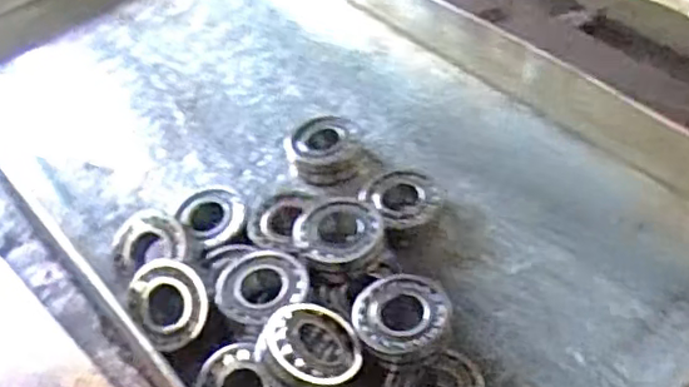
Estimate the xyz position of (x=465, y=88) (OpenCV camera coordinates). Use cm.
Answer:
(20.1, -16.8, 123.3)

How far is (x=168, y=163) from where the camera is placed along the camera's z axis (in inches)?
47.05

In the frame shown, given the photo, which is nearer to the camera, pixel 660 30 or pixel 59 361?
pixel 59 361

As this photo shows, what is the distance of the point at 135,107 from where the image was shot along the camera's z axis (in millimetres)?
1318

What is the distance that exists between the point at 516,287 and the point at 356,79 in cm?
51.4

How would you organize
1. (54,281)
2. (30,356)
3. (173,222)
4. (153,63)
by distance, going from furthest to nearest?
(153,63) > (54,281) > (30,356) > (173,222)

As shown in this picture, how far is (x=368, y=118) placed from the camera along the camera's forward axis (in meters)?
1.233

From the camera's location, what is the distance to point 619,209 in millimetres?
995

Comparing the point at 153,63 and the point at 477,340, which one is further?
the point at 153,63

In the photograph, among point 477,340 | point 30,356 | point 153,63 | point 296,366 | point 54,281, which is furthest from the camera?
point 153,63

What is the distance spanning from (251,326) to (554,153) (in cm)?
52.5

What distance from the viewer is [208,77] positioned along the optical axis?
1.357 meters

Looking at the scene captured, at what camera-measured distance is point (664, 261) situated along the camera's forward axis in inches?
36.42

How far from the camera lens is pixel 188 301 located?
0.910 m

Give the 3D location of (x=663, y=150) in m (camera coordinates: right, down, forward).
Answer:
(0.431, -0.055, 0.988)

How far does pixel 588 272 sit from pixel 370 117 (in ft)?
1.507

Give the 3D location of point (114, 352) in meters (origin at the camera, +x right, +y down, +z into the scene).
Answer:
(-0.345, 0.243, 1.110)

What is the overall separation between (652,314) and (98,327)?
810mm

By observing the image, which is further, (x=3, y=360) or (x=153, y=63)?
(x=153, y=63)

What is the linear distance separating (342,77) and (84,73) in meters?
0.463

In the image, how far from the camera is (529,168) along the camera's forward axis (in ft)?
3.606

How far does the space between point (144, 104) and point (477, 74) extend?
56.7 cm

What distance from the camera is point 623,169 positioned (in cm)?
104.2
